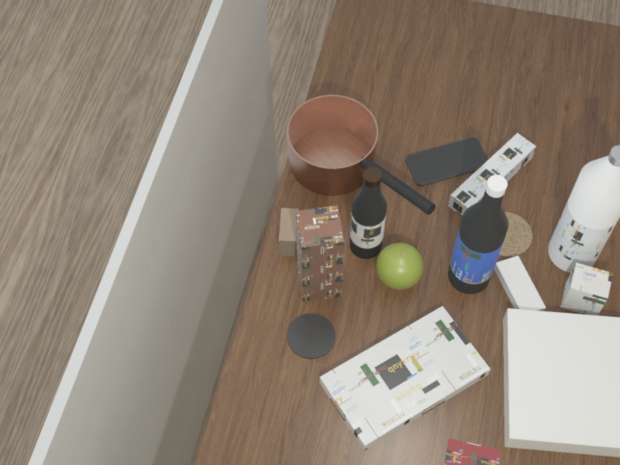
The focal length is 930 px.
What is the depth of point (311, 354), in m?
1.60
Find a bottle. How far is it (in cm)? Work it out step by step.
Position in the image: (480, 240)
Edges: (459, 227), (503, 241)
Size in the image = √((503 - 459)² + (241 - 227)²) = 46 px
Physical size ≈ 7.3 cm
Distance from the camera = focal length · physical size / size in the image = 930 · 7.3 / 46 = 147.6 cm
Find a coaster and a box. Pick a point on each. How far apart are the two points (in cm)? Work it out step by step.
Coaster: at (311, 335), depth ≈ 161.4 cm
Box: at (287, 232), depth ≈ 165.8 cm
Gap across the image ≈ 18.4 cm
Depth gap = 165.8 - 161.4 = 4.4 cm
Distance = √(gap across the image² + depth gap²) = √(18.4² + 4.4²) = 18.9 cm
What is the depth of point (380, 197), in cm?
156.0
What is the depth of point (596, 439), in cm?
147.6
